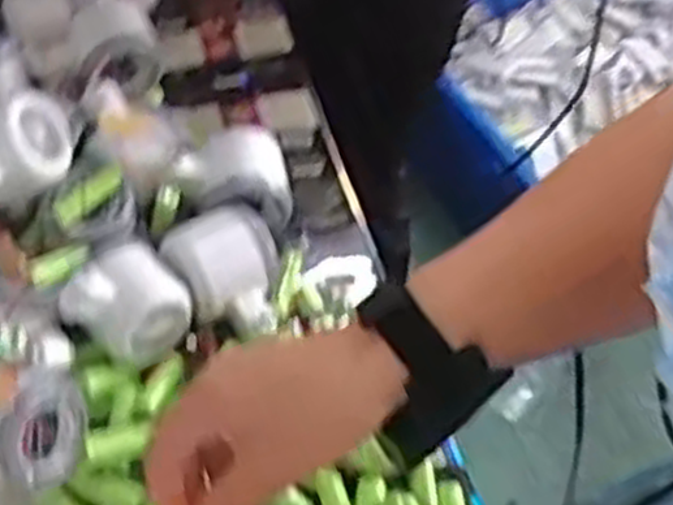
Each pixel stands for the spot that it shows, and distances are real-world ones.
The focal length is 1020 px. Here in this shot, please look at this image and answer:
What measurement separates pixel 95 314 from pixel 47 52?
20.5 cm

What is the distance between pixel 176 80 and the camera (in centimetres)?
73.3

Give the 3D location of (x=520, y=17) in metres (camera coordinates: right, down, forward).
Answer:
(0.270, -0.354, 1.576)

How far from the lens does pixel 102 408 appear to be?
0.573 meters

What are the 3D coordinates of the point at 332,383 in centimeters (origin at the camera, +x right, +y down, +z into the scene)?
(-0.3, 5.4, 43.6)

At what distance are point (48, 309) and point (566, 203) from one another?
0.278 meters

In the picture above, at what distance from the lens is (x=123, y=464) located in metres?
0.545

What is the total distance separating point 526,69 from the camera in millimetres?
1502

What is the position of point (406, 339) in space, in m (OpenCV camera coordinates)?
(0.027, 0.035, 0.433)

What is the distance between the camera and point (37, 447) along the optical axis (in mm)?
520

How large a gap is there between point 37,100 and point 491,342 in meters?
0.308

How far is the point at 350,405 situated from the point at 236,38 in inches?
15.96

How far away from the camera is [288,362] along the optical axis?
455 mm

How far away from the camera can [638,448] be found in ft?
4.338

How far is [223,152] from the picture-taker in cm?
63.6

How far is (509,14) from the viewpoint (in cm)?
155.8
